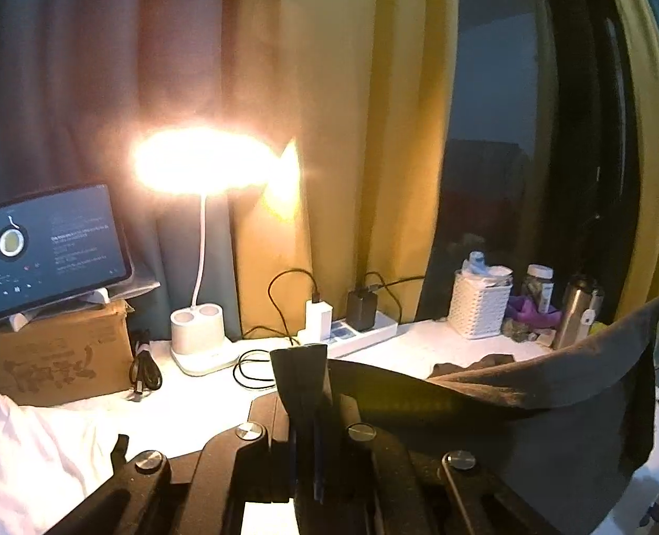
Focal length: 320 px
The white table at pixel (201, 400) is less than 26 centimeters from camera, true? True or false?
False.
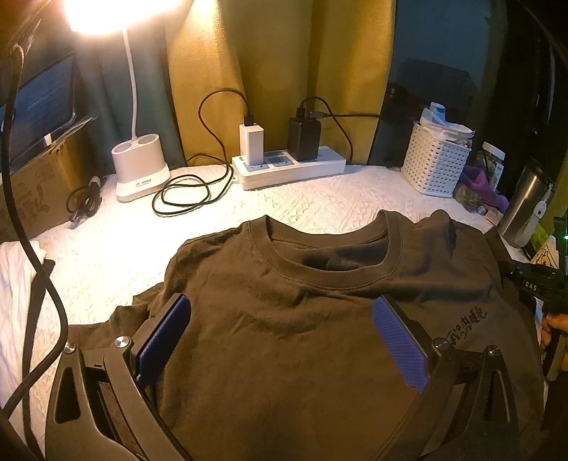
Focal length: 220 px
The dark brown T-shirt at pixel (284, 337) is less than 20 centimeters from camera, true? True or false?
True.
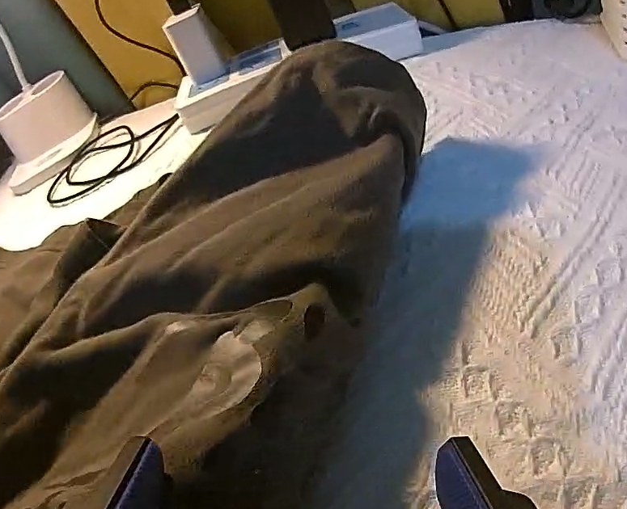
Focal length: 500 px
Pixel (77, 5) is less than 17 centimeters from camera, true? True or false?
False.
